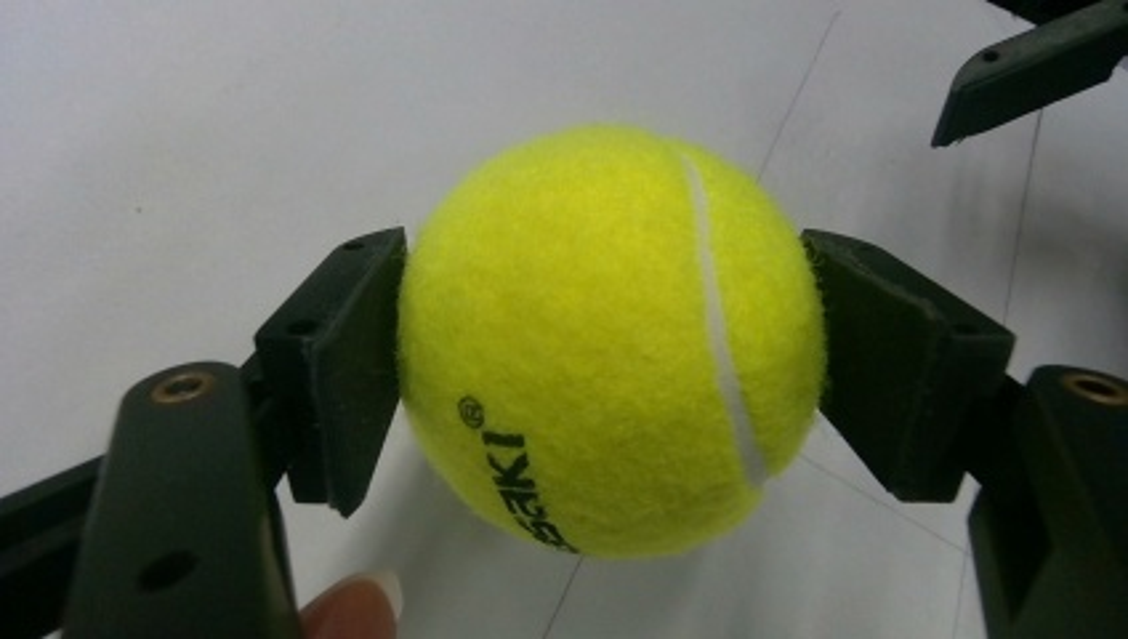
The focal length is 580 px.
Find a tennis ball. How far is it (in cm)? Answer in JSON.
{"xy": [613, 352], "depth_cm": 7.3}
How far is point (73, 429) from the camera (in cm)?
11.9
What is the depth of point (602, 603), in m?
0.13
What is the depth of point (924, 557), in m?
0.15
